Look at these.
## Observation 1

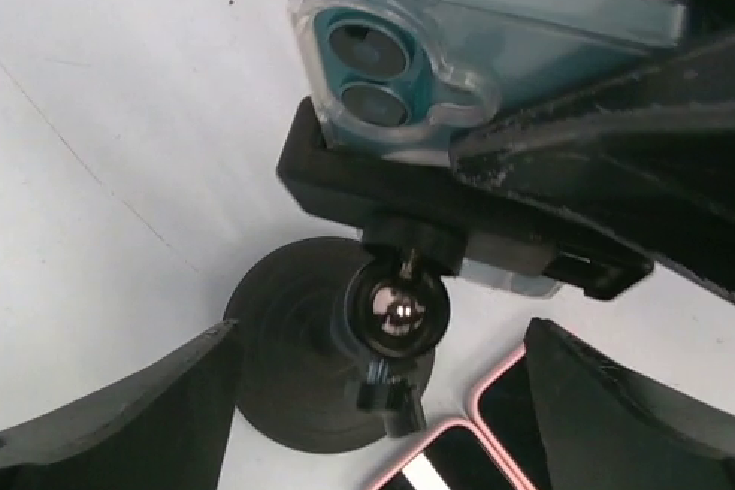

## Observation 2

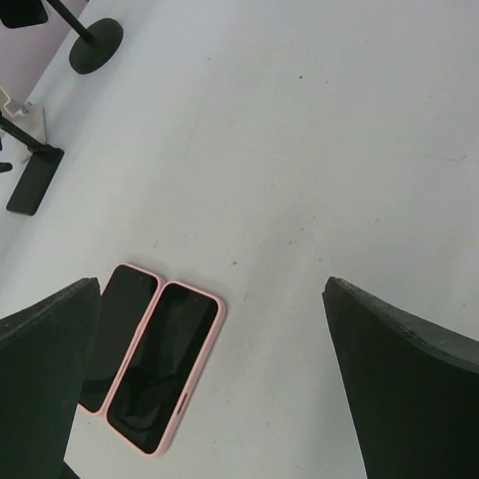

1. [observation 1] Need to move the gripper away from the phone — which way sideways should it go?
left
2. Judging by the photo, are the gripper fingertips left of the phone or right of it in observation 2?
right
